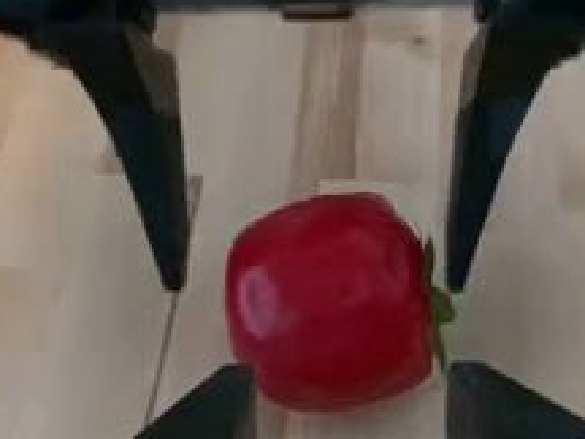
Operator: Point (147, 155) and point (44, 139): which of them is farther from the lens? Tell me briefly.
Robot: Point (44, 139), it's more distant.
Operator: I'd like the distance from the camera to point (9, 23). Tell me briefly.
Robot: Around 22.6 cm.
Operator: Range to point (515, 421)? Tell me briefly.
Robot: About 8.7 cm.
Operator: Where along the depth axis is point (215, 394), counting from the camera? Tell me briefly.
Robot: The depth is 9.4 cm.
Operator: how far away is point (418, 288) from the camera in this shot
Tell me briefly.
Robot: It's roughly 24.0 cm from the lens.
